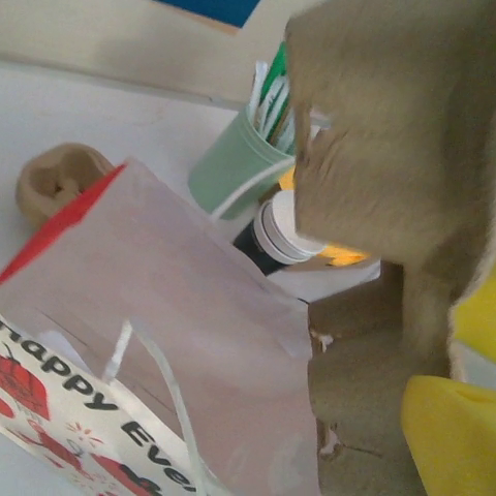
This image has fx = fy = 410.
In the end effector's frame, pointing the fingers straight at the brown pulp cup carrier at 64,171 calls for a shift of 5.7 inches left and 1.9 inches down.
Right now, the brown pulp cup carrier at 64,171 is 15.9 inches from the gripper tips.
